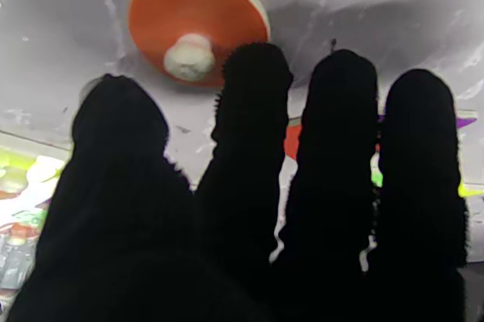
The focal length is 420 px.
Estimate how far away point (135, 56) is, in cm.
12.8
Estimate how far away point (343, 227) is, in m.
0.097
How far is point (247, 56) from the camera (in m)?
0.107
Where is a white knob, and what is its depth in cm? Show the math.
Location: (191, 56)
Opposite edges: (175, 43), (206, 74)
Size in pixels = sqrt((206 - 175)^2 + (74 - 43)^2) = 44 px
Real size ≈ 1.2 cm
Depth = focal length * real size / size in pixels = 420 * 1.2 / 44 = 11.5 cm
